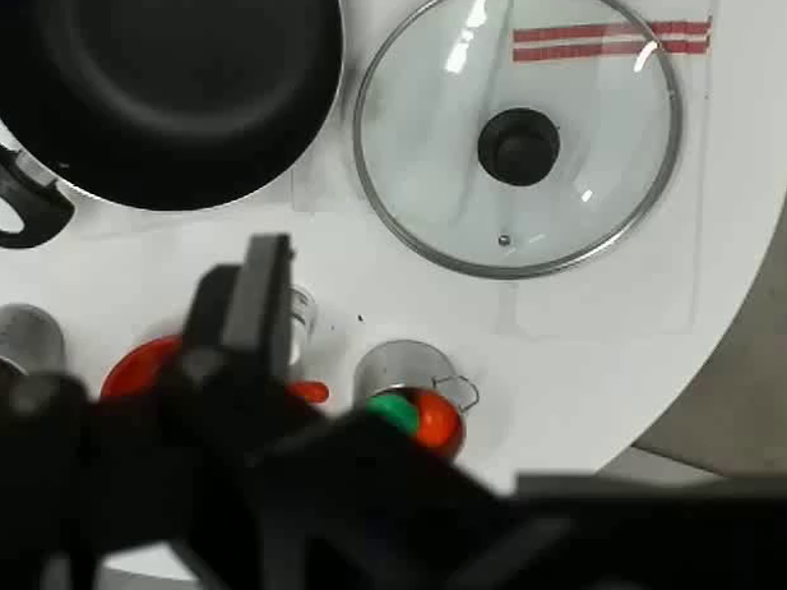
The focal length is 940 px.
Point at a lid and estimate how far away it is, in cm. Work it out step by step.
Position in the image: (431, 134)
Endpoints: (395, 234), (636, 17)
Apparent size = sqrt((636 - 395)**2 + (234 - 17)**2) = 324 px
Real size ~ 25.0 cm
Depth = focal length * real size / apparent size = 940 * 25.0 / 324 = 72.5 cm
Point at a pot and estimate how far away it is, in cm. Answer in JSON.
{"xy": [156, 27], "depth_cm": 69.7}
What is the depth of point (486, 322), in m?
0.796
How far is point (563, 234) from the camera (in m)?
0.755
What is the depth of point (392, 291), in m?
0.786
